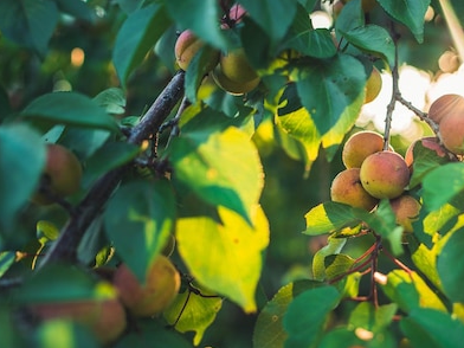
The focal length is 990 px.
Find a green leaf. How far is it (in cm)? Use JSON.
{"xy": [276, 337], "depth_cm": 61.0}
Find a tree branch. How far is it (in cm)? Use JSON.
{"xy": [111, 178], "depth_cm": 56.1}
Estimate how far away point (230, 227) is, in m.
0.52
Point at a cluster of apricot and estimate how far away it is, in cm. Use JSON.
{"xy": [118, 301], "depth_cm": 52.9}
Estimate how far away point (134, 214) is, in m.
0.51
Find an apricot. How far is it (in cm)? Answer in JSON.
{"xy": [88, 316], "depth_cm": 48.8}
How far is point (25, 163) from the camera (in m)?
0.46
